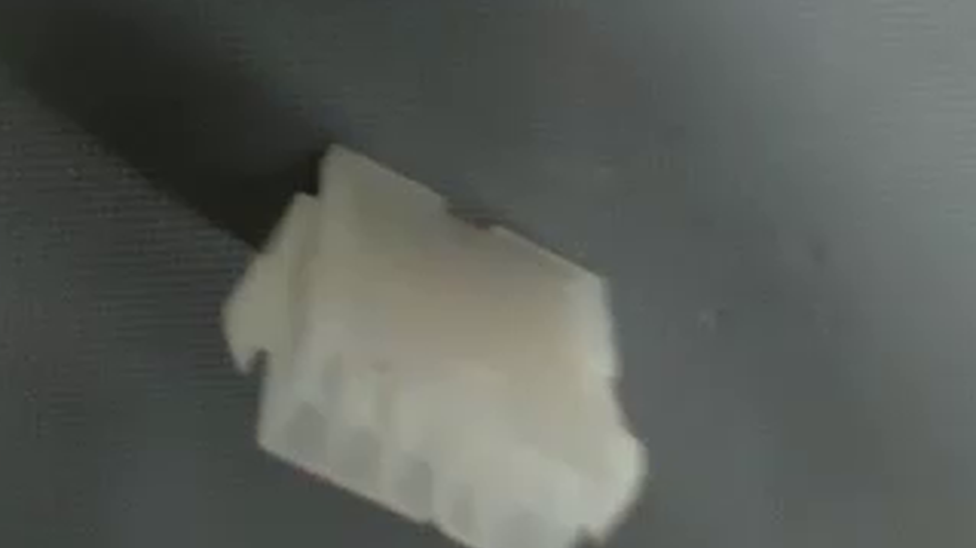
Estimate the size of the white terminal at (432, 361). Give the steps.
Physical span ≈ 3.1 cm
Opposite edges: (248, 269), (645, 468)
Span in the image = √((645 − 248)² + (468 − 269)²) = 444 px
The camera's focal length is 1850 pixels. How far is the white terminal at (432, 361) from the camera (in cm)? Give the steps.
Depth = focal length × physical span ÷ span in the image = 1850 × 3.1 ÷ 444 = 12.9 cm
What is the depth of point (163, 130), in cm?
14.1
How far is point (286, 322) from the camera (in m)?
0.125
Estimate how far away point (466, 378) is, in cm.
12.3
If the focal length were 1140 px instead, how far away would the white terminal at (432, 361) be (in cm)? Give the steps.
Depth = focal length × physical span ÷ span in the image = 1140 × 3.1 ÷ 444 = 8.0 cm
